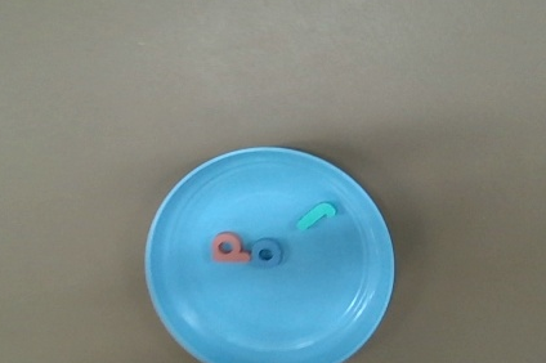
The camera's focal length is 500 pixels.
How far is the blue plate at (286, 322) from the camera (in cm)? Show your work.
Real span ~ 19.6 cm
Edge pixels: (146, 265), (394, 265)
Span in pixels = 394 - 146 = 248 px
Depth = focal length * real span / span in pixels = 500 * 19.6 / 248 = 39.5 cm
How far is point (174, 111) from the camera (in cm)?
39.7
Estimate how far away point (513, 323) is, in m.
0.414
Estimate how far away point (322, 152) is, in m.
0.395
